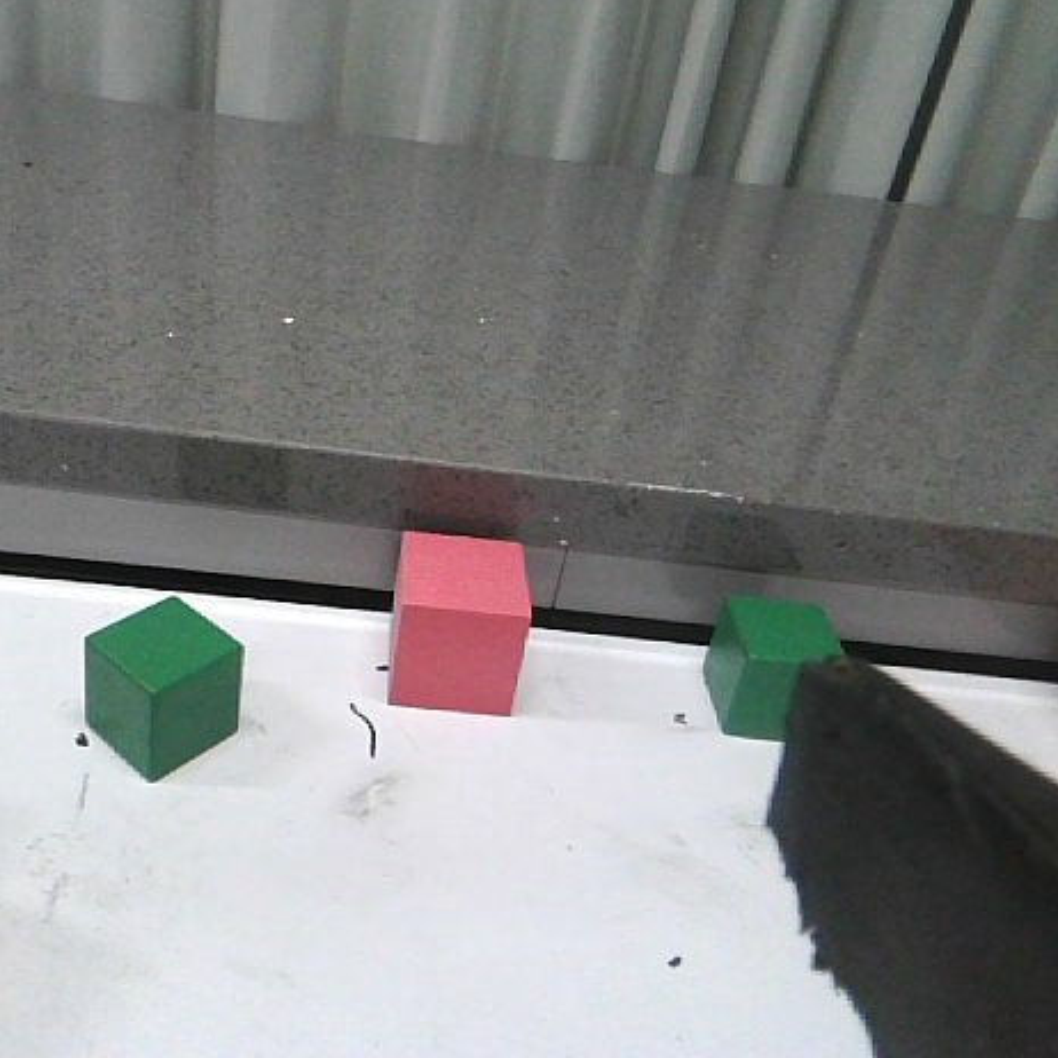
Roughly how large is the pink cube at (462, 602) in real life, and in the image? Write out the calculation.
True size ≈ 8.0 cm
Endpoints: (453, 707), (469, 539)
Size in pixels = √((469 - 453)² + (707 - 539)²) = 169 px
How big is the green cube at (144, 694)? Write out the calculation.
True size ≈ 7.4 cm
Endpoints: (90, 726), (236, 641)
Size in pixels = √((236 - 90)² + (726 - 641)²) = 169 px
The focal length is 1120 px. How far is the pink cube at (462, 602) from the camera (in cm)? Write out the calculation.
Depth = focal length × true size / size in pixels = 1120 × 8.0 / 169 = 53.0 cm
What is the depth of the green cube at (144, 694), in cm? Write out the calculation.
Depth = focal length × true size / size in pixels = 1120 × 7.4 / 169 = 49.0 cm
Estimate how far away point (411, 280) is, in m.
0.760
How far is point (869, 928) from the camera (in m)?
0.089
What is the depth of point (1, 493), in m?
0.561
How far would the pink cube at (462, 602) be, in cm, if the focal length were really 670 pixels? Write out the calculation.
Depth = focal length × true size / size in pixels = 670 × 8.0 / 169 = 31.7 cm
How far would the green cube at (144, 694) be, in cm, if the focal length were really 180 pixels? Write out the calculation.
Depth = focal length × true size / size in pixels = 180 × 7.4 / 169 = 7.9 cm
